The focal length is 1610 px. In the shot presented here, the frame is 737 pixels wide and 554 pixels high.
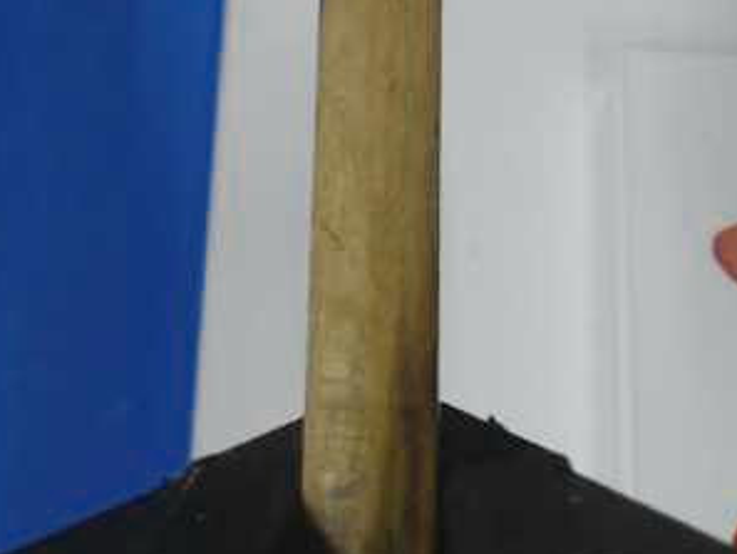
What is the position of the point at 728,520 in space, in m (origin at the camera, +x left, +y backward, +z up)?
(-0.067, -0.299, -0.045)

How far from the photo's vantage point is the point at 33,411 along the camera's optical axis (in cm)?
33.5

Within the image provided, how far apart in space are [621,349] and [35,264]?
0.417ft

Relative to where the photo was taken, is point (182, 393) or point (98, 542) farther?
point (182, 393)

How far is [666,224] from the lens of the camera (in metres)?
0.329

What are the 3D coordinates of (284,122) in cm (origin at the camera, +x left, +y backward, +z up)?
(1.9, -35.9, 3.4)

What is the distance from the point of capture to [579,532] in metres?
0.104

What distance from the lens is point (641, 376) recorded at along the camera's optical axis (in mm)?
313

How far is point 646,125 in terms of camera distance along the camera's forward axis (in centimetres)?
33.9

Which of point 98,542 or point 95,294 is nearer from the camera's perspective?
point 98,542

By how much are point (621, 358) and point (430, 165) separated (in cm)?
18.8

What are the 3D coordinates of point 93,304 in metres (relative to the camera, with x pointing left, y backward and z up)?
(0.059, -0.346, -0.006)

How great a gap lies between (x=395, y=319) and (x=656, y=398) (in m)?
0.191

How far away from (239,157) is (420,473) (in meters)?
0.234

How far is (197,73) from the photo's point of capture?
372 mm

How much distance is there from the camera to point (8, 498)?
0.326m

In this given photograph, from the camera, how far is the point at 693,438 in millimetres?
307

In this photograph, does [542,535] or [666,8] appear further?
[666,8]

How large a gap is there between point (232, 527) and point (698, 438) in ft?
0.706

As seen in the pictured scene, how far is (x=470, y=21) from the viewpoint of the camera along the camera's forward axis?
372 millimetres

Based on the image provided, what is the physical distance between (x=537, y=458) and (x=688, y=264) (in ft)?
0.679
